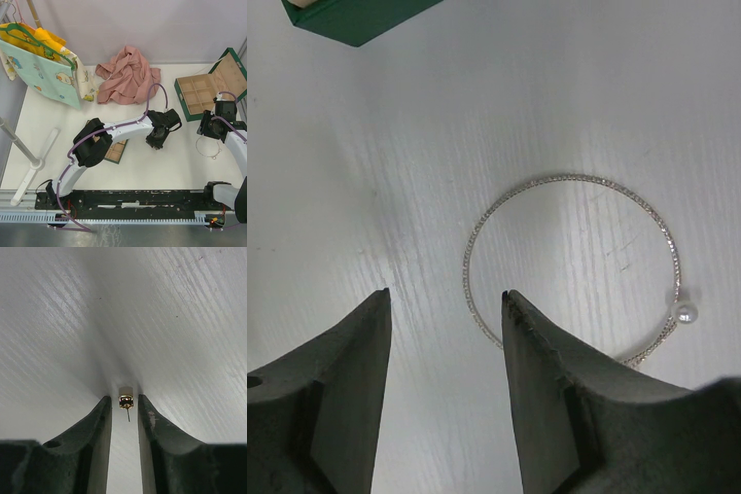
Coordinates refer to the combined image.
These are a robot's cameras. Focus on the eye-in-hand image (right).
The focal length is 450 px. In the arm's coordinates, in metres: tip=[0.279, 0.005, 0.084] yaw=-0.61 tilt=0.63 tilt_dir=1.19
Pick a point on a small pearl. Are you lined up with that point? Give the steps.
Small pearl: at (686, 314)
Where the gripper would land if lowered straight down: (472, 239)
Offset right in the image ~ 0.104 m
Offset up in the image ~ -0.032 m
Image right, in the arm's axes = (cos(yaw), sin(yaw)) = (cos(-0.61), sin(-0.61)) = (0.820, -0.573)
Image up, in the arm's axes = (-sin(yaw), cos(yaw)) = (0.573, 0.820)
Move = offset right * image right + offset up * image up = 0.104 * (0.820, -0.573) + (-0.032) * (0.573, 0.820) = (0.067, -0.086) m
Goal = tip + move = (0.279, 0.005) + (0.067, -0.086) = (0.346, -0.081) m
Length of the move = sqrt(0.067**2 + (-0.086)**2) = 0.109 m
Lined up (within 0.02 m)? 0.109 >= 0.02, so no
